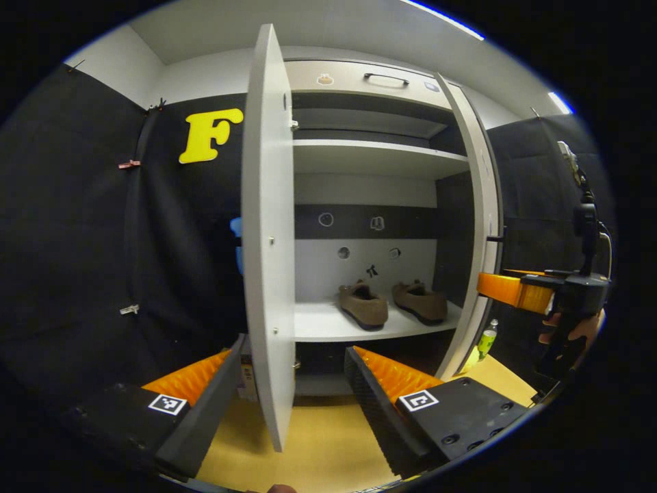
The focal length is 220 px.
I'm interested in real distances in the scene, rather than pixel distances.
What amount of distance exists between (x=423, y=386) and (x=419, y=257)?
2.311 feet

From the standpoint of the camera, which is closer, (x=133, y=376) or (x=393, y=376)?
(x=393, y=376)

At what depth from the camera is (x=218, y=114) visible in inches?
30.32

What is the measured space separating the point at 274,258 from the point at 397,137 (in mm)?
722

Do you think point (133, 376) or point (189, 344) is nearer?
point (133, 376)

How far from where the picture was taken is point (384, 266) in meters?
0.731

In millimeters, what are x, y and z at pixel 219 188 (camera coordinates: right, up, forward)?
(-452, 284, 812)

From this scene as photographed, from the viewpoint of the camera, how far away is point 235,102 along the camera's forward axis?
0.788 meters

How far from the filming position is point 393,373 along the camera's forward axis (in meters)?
0.104

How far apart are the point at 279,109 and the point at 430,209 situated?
0.658 meters

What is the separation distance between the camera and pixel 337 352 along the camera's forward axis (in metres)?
0.638

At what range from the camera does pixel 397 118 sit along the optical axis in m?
0.535

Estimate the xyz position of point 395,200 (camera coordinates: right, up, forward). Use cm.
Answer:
(23.1, 17.3, 70.7)

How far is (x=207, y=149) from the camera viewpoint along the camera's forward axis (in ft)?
2.533

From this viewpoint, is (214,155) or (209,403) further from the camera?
(214,155)

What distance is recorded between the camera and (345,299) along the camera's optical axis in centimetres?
57.2

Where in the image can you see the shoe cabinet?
(371, 89)

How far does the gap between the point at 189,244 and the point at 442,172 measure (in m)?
1.008
